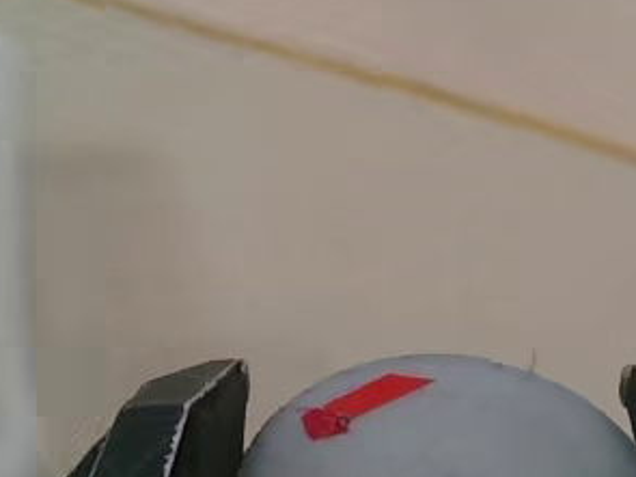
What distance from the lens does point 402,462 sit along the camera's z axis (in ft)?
0.278

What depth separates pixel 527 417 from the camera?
0.296 feet

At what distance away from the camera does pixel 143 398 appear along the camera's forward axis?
8.1 centimetres

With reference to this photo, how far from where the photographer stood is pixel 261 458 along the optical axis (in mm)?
89

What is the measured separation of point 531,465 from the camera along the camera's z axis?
8.4 cm

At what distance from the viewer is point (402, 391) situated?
95 mm

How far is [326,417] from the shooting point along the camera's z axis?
3.63 inches
